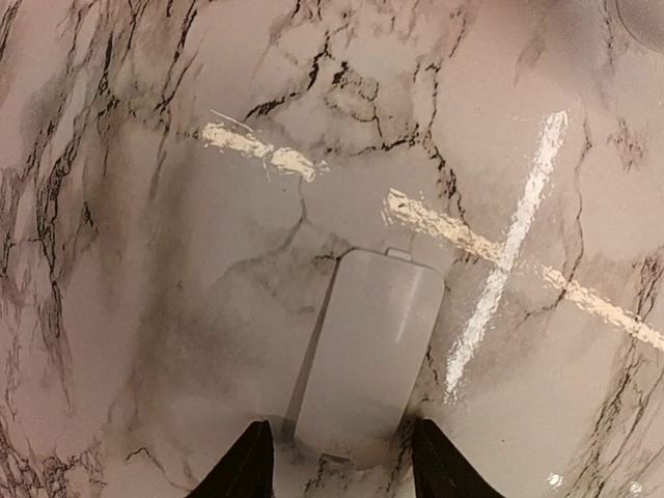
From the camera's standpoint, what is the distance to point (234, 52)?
0.08 metres

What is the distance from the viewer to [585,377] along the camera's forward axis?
9.0cm

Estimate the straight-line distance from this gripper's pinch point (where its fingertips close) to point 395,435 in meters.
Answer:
0.02

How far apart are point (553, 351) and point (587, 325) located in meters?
0.01

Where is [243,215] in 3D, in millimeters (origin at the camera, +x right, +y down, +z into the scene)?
(-24, -10, 87)

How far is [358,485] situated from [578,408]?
7.9 cm

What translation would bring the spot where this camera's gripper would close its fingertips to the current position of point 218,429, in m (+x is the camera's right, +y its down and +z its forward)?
(-0.039, 0.001, 0.004)

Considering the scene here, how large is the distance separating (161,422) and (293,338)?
2.30 inches

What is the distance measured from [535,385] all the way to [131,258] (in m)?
0.13

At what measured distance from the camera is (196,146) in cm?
8.5

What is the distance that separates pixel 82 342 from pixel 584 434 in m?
0.18

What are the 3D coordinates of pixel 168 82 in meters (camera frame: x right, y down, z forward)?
(-0.048, -0.049, 0.082)

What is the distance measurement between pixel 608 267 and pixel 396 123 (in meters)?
0.08

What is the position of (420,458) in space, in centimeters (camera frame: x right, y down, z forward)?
(2.2, 5.4, 8.2)

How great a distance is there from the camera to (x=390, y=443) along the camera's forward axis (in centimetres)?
9.5

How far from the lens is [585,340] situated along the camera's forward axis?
88 millimetres

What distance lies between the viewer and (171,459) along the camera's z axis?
10.0 centimetres

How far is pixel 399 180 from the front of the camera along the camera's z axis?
8.4cm

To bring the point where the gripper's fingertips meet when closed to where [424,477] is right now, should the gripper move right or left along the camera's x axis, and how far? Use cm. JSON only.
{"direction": "right", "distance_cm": 2.2}

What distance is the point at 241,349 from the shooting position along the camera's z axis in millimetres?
92

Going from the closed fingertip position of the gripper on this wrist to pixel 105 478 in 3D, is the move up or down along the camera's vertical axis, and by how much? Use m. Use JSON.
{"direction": "down", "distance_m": 0.041}

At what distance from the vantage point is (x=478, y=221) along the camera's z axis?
0.09 meters
